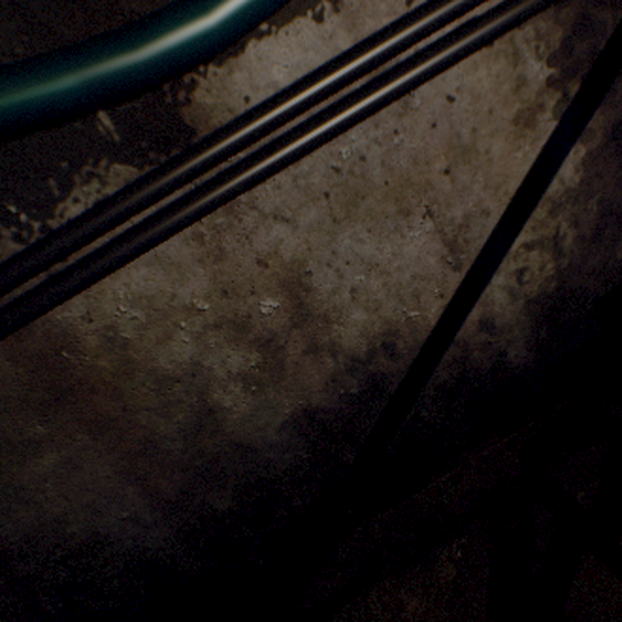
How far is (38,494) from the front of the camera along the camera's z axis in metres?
1.97

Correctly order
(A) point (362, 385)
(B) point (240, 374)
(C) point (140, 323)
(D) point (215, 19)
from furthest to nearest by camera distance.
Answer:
(A) point (362, 385) > (B) point (240, 374) > (C) point (140, 323) > (D) point (215, 19)

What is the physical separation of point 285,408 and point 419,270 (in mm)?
653

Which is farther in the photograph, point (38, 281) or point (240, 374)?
point (240, 374)

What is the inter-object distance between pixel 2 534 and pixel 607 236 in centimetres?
233

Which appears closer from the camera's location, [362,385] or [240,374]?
[240,374]

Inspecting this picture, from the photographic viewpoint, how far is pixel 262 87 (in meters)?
1.71

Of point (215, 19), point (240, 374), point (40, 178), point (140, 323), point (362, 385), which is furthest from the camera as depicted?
point (362, 385)

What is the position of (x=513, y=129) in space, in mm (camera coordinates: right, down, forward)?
(627, -545, 1935)

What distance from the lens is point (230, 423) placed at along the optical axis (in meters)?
2.05

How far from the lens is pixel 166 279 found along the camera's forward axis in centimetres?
182

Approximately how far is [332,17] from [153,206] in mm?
678

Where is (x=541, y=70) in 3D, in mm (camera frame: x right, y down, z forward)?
(690, -698, 1890)

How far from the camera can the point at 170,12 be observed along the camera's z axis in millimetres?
1478

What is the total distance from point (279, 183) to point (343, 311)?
1.51ft

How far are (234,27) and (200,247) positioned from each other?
575mm

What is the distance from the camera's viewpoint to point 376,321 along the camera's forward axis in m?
2.05

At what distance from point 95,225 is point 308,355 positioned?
0.77m

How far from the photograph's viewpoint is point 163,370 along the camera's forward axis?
6.31 ft

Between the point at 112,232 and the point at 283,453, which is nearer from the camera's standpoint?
the point at 112,232

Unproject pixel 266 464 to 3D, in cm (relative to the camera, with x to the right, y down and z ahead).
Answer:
(-16, 57, 215)

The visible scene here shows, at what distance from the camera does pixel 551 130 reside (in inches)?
77.5

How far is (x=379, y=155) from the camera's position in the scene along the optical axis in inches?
73.0
